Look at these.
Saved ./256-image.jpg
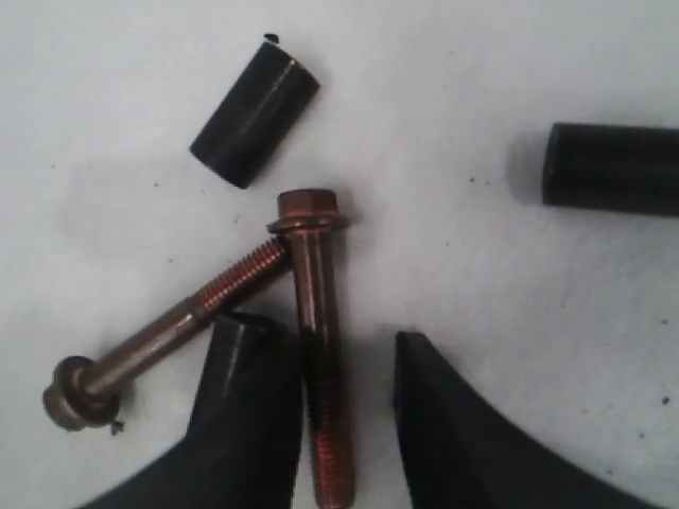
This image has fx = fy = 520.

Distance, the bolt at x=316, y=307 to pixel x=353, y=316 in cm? 1.5
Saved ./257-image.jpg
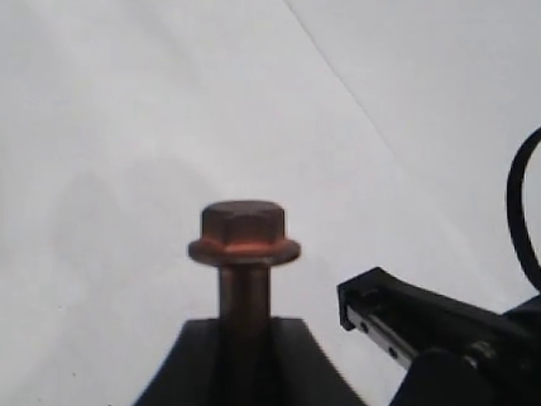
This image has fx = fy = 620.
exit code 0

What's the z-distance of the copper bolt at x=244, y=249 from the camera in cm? 10.2
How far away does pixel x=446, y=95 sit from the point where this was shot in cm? 68.2
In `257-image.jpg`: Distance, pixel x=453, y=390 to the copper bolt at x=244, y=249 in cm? 10.1
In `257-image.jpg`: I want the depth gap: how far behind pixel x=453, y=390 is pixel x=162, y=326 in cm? 18.8
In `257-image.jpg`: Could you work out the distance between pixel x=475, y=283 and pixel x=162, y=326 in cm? 42.6
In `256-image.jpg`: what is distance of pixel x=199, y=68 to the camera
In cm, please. 14.5
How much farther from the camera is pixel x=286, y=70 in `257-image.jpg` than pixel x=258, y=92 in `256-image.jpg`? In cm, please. 54.6
